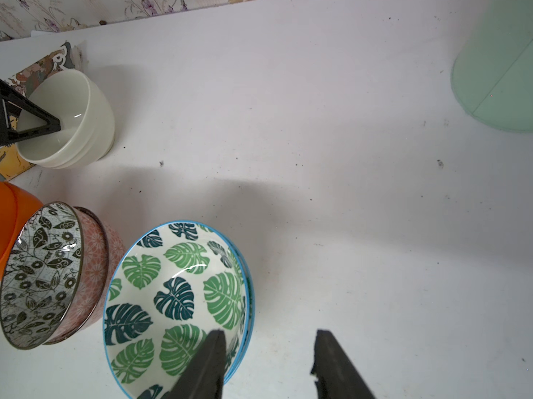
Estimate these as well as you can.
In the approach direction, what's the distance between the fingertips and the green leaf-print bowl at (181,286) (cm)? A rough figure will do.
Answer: 11 cm
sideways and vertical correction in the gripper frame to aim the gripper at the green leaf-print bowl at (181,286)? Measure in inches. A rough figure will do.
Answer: 3 in left; 3 in down
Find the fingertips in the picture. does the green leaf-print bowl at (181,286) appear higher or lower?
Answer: higher
